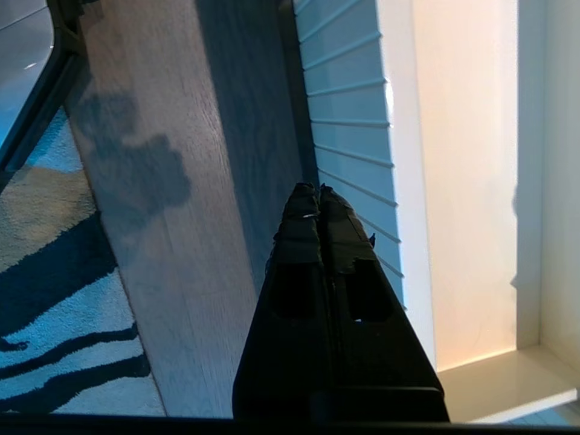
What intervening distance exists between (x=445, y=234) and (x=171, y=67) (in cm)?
42.2

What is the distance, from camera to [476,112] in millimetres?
338

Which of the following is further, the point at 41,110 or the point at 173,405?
the point at 173,405

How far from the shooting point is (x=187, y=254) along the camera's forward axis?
61.2 centimetres

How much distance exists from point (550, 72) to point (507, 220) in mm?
133

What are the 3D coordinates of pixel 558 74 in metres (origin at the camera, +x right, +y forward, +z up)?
(0.224, 0.327, 0.120)

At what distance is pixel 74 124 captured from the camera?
52.9 centimetres

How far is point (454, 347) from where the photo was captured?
396 millimetres

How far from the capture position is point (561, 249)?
0.366 m

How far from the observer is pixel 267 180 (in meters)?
0.612

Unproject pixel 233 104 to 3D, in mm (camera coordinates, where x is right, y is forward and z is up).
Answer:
(-84, 572, 166)

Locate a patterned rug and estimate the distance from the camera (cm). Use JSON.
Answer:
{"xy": [12, 314], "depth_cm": 56.3}

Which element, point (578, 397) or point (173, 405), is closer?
point (578, 397)

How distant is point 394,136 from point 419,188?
30 mm

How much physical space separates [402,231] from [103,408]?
0.651 metres

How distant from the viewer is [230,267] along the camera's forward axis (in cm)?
63.4

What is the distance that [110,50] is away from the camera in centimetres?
51.7
